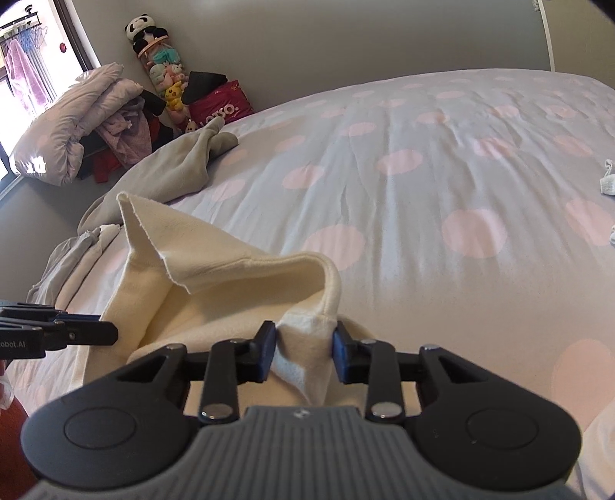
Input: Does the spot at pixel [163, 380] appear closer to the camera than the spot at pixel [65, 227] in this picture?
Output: Yes
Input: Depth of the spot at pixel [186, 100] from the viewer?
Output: 1.568 m from the camera.
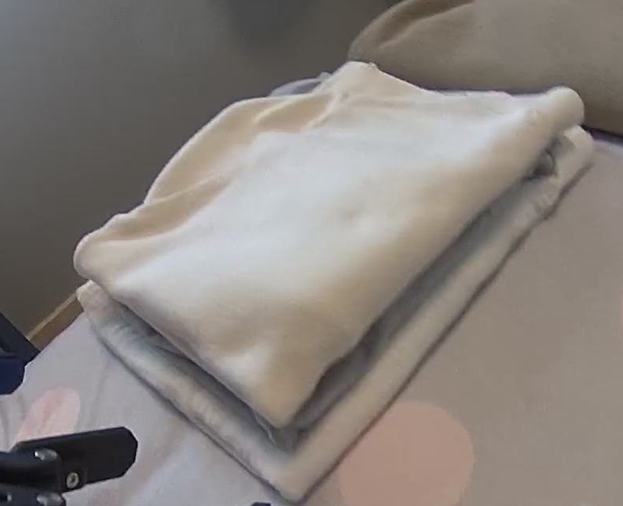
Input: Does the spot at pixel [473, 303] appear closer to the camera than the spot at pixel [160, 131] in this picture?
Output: Yes
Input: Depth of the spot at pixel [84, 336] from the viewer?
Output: 0.451 m from the camera.
